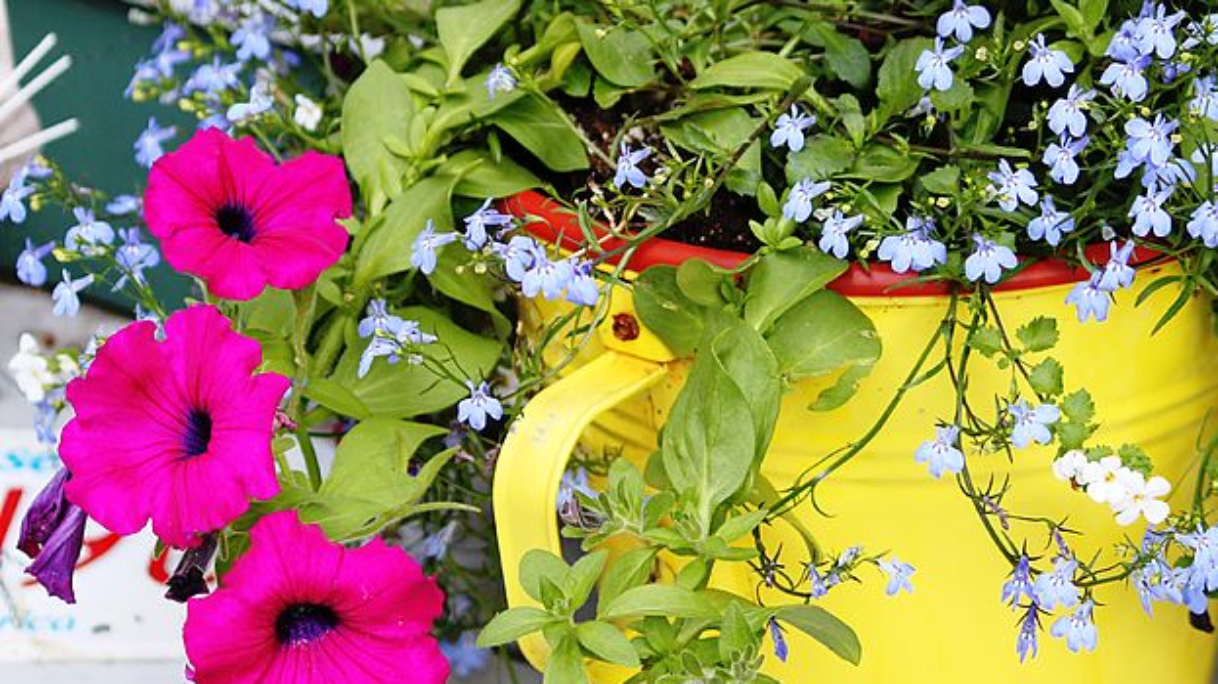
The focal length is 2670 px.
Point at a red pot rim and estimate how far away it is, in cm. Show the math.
Location: (847, 286)
Edge pixels: (501, 204), (1152, 262)
Size in the image = √((1152 − 501)² + (262 − 204)²) = 654 px
Actual size ≈ 18.2 cm
Distance from the camera = focal length × actual size ÷ size in the image = 2670 × 18.2 ÷ 654 = 74.3 cm
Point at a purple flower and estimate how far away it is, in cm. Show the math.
Location: (53, 538)
Edge pixels: (55, 473), (57, 597)
Size in the image = √((57 − 55)² + (597 − 473)²) = 124 px
Actual size ≈ 3.4 cm
Distance from the camera = focal length × actual size ÷ size in the image = 2670 × 3.4 ÷ 124 = 73.2 cm
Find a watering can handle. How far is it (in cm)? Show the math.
Location: (550, 460)
Edge pixels: (522, 651), (612, 350)
Size in the image = √((612 − 522)² + (651 − 350)²) = 314 px
Actual size ≈ 8.5 cm
Distance from the camera = focal length × actual size ÷ size in the image = 2670 × 8.5 ÷ 314 = 72.3 cm
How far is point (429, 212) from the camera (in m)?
0.76
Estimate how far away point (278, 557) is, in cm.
68.4
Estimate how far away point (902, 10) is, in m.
0.81
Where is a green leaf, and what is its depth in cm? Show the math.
Location: (405, 374)
Edge pixels: (313, 399), (501, 344)
Size in the image = √((501 − 313)² + (399 − 344)²) = 196 px
Actual size ≈ 5.5 cm
Distance from the camera = focal length × actual size ÷ size in the image = 2670 × 5.5 ÷ 196 = 74.9 cm
